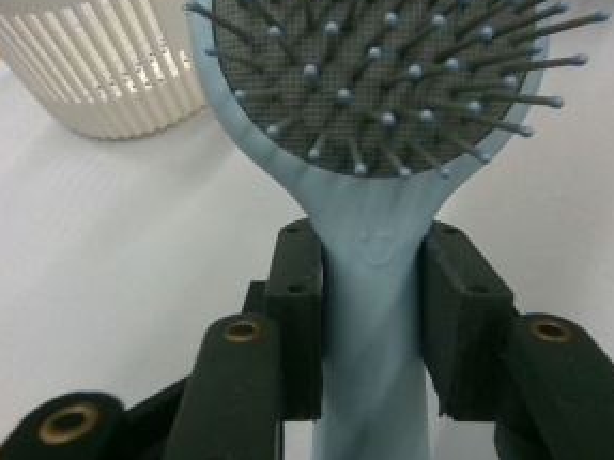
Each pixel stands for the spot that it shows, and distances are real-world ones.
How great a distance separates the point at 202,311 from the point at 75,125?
14.7cm

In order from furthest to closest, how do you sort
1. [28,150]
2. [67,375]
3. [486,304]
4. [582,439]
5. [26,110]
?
1. [26,110]
2. [28,150]
3. [67,375]
4. [486,304]
5. [582,439]

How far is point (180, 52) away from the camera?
0.807 ft

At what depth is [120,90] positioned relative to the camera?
0.808 feet

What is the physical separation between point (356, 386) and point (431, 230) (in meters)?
0.035

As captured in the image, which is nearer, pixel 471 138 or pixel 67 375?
pixel 471 138

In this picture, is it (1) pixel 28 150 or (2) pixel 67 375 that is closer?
(2) pixel 67 375

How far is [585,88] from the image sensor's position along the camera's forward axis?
25.2 cm

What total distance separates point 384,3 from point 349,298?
54 millimetres

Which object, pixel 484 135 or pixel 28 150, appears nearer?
pixel 484 135

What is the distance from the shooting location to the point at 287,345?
78mm

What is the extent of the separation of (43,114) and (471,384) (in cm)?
32.7

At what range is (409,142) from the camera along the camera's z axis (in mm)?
83

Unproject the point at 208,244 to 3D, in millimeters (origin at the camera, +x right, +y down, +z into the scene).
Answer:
(-47, 7, 229)

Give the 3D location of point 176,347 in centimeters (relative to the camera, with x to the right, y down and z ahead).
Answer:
(-5.4, 4.9, 19.8)

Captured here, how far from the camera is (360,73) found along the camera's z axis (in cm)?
8.1

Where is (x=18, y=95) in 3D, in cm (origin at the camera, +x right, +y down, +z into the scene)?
(-20.1, -9.4, 33.2)

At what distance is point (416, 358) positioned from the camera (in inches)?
3.62

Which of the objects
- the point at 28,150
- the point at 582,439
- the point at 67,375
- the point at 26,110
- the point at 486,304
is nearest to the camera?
the point at 582,439

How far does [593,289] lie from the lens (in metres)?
0.184

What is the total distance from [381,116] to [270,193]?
16.3 centimetres

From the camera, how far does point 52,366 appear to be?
0.662 feet

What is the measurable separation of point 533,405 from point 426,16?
6.4 cm
